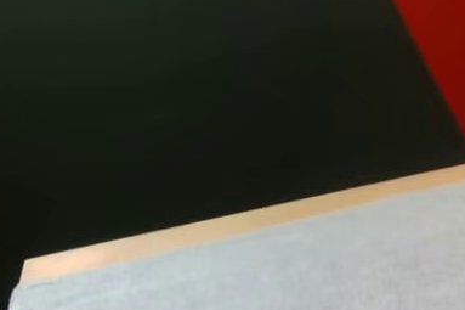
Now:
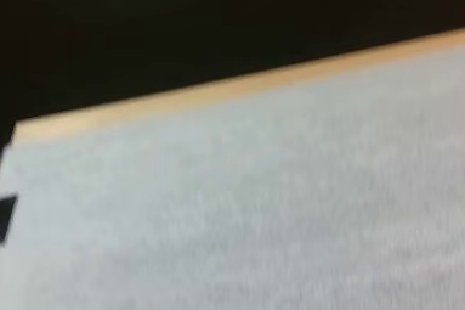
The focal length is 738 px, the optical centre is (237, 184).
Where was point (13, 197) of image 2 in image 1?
out of view
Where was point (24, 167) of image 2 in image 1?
[34, 307]
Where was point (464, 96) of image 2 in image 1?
[456, 239]
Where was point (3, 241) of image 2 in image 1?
out of view
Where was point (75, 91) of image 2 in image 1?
[79, 207]
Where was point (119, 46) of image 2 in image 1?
[122, 165]
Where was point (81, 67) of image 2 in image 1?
[85, 185]
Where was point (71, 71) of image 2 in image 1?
[75, 189]
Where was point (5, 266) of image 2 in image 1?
out of view
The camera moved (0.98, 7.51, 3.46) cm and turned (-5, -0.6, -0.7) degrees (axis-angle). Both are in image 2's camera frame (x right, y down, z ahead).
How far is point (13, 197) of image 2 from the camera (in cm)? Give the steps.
Match in image 1: out of view, so can't triangulate
Depth by eye ≈ 70.4 cm
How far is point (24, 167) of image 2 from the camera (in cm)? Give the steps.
Match in image 1: (34, 307)
Lens distortion: small
With the camera's turn undone = (34, 307) rotated by (5, 0.6, 0.7) degrees = (43, 239)
Shift in y = 239 - 167 = 72 px
Pixels from centre = 239 - 184 = 55 px
Depth = (focal length * move down - pixels from centre * move ahead) / shift = (738 * 7.51 - 55 * 3.46) / 72 = (5542.38 - 190.3) / 72 = 5352.08 / 72 = 74.3 cm
